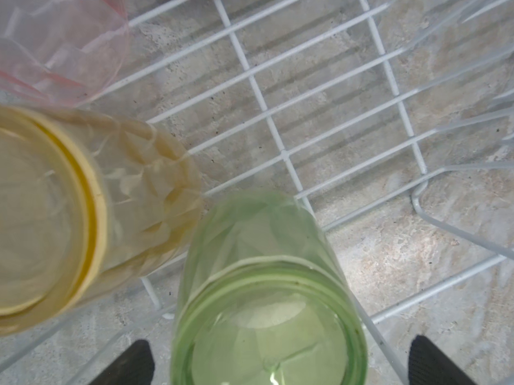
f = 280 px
Which way should the dish rack near column 397, row 157 slide to reach the farther side edge of the photo, left or right? Answer: Left
To remove the part of the dish rack near column 397, row 157 from the shot by discarding one half, left or right, which half goes? Answer: Right
